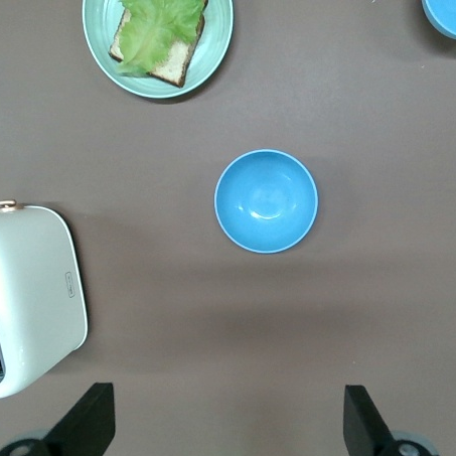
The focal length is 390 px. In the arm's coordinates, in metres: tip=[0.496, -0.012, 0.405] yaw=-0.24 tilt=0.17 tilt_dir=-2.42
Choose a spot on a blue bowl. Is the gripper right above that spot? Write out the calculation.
Blue bowl: at (265, 193)
Going straight down, the gripper lands at: (275, 227)
Error right in the picture ≈ -0.014 m
Error up in the picture ≈ 0.047 m
Picture right, in the arm's axes = (cos(yaw), sin(yaw)) = (cos(-0.24), sin(-0.24)) = (0.971, -0.238)
Picture up, in the arm's axes = (-sin(yaw), cos(yaw)) = (0.238, 0.971)
Move = error right * picture right + error up * picture up = -0.014 * (0.971, -0.238) + 0.047 * (0.238, 0.971) = (-0.002, 0.049) m
Goal = tip + move = (0.496, -0.012) + (-0.002, 0.049) = (0.494, 0.037) m
Length of the move = sqrt((-0.002)^2 + 0.049^2) = 0.049 m
Lined up (within 0.02 m)? 0.049 >= 0.02, so no
